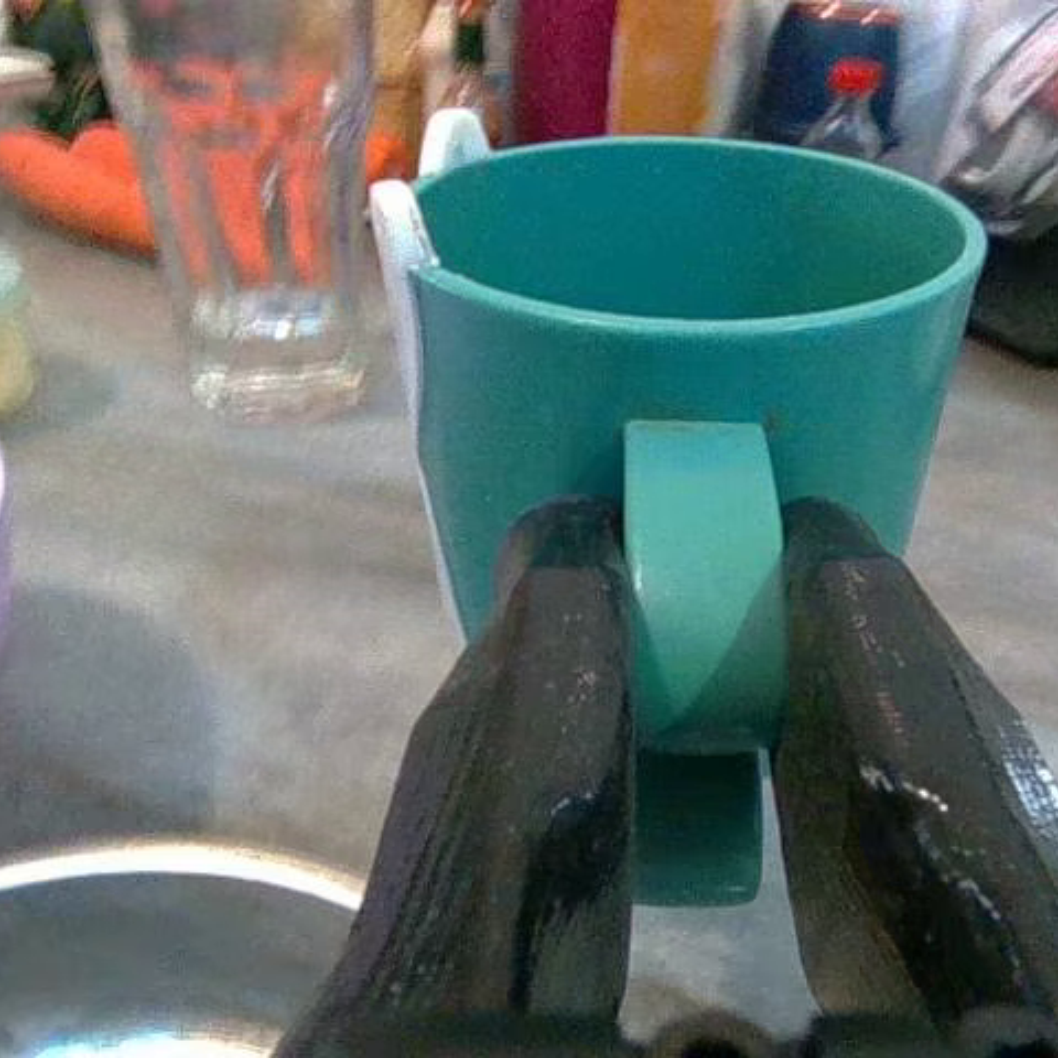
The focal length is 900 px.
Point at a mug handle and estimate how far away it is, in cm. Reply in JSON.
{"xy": [699, 578], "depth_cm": 7.8}
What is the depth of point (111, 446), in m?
0.28
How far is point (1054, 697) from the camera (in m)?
0.23
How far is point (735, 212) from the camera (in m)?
0.15
